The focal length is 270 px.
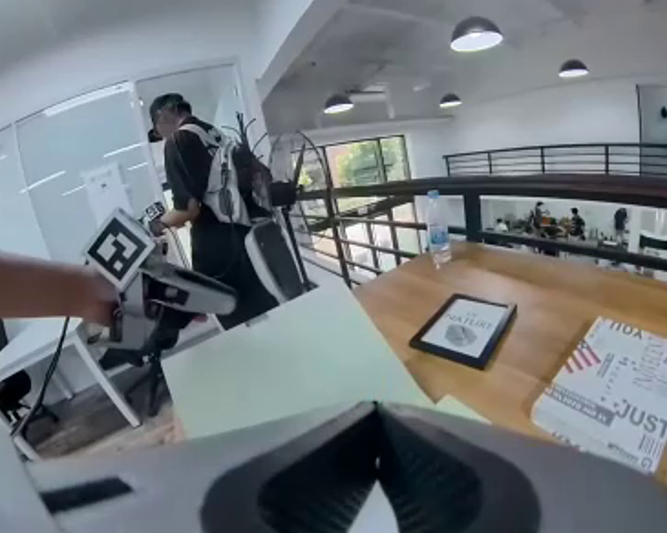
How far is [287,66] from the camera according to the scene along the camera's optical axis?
7.051 ft

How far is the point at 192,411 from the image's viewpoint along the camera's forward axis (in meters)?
0.329

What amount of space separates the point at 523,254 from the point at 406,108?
5.649 meters

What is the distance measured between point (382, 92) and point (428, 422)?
236.11 inches

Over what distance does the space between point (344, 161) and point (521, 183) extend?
5.982 meters

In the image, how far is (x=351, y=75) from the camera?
188.83 inches

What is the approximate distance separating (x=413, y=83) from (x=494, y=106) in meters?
2.069

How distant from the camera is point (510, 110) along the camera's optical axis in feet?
16.325

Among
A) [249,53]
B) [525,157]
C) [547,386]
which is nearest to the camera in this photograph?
[547,386]

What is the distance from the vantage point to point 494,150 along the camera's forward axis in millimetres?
5701

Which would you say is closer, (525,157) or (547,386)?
(547,386)

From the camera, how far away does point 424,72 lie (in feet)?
16.311

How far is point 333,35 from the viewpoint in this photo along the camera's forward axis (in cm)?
370.5

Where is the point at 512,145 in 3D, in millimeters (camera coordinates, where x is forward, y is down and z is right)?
(5269, -2895, 4059)

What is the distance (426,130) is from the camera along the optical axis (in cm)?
668.2

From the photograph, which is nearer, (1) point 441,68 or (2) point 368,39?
(2) point 368,39

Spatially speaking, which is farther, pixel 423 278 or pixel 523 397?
pixel 423 278

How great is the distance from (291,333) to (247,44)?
9.534ft

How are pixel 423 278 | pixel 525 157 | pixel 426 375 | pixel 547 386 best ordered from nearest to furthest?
1. pixel 547 386
2. pixel 426 375
3. pixel 423 278
4. pixel 525 157

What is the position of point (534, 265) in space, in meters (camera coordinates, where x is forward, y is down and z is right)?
(0.638, -0.004, 0.551)

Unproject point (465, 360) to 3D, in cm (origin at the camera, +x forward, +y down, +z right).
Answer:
(42.3, 16.4, 22.2)

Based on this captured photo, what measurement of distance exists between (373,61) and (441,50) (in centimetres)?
134.2

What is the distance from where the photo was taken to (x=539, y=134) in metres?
4.654
